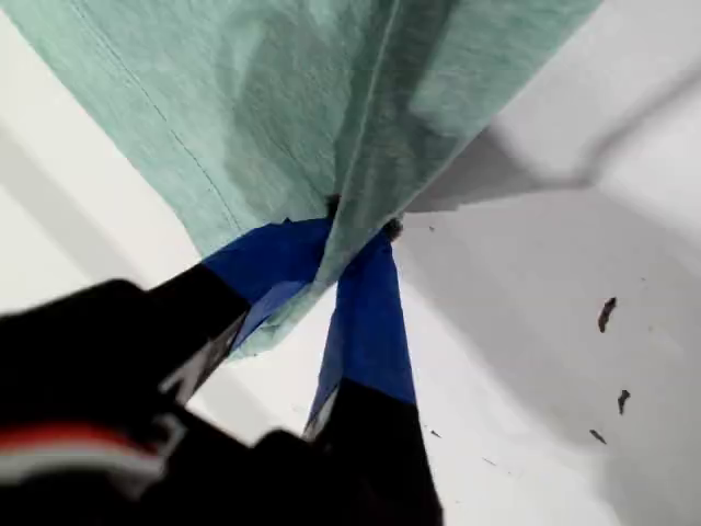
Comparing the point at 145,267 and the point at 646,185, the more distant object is the point at 145,267.
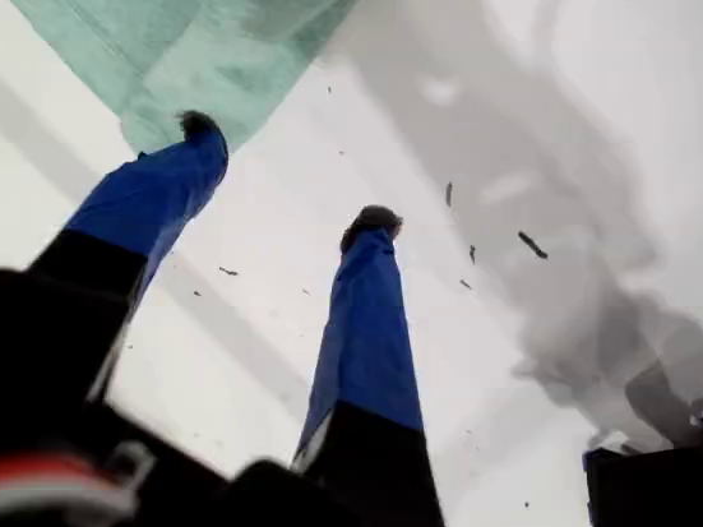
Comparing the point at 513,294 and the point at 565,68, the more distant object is the point at 513,294.
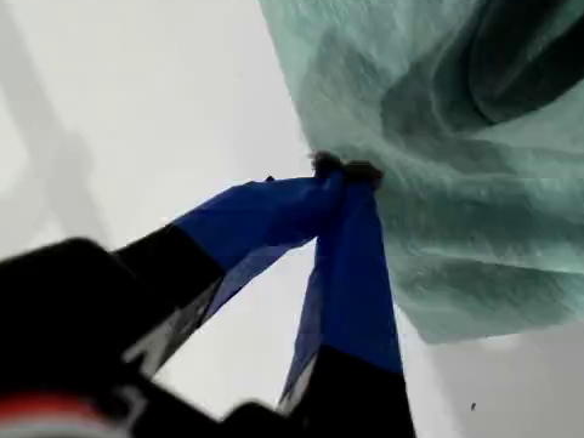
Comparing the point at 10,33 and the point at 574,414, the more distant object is the point at 10,33.
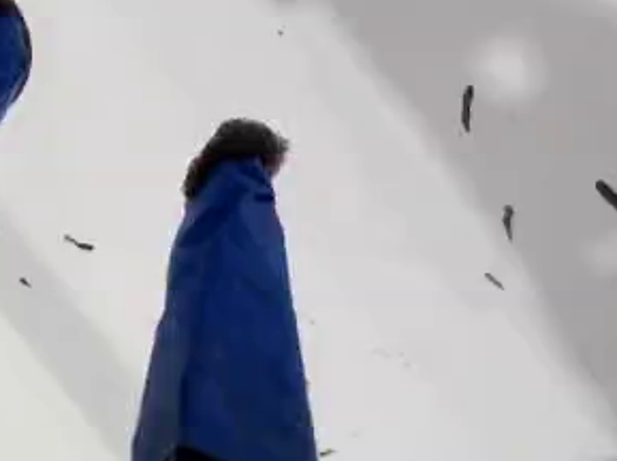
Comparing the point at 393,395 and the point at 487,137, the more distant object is the point at 393,395.
